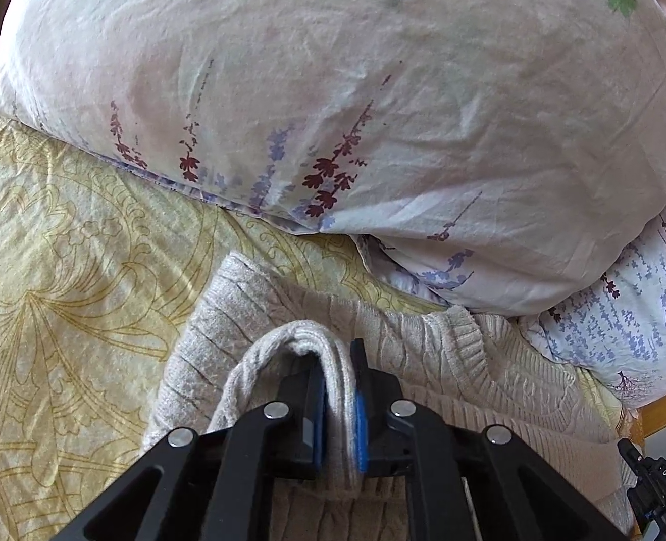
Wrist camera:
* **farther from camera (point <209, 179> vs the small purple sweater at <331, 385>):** not in view
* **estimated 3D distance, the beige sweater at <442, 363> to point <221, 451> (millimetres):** 132
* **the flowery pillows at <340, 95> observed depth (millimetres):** 91
